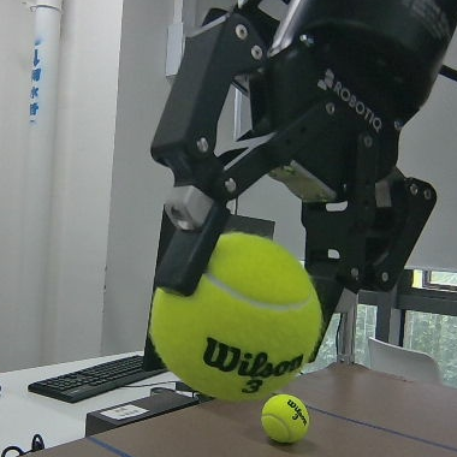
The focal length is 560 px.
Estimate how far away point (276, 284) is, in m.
0.205
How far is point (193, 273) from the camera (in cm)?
20.2
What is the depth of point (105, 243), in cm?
241.5
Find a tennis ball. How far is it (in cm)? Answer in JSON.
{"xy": [236, 338], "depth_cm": 20.0}
